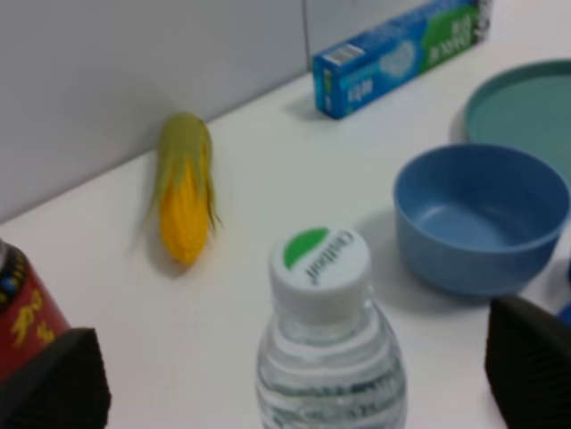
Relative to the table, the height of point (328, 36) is 1.3 inches.
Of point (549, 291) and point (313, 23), point (549, 291) is lower.
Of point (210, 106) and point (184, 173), point (210, 106) is lower.
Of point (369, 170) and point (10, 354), point (10, 354) is higher.
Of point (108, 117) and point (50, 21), point (50, 21) is higher.
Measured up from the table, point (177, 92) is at 1.7 inches.
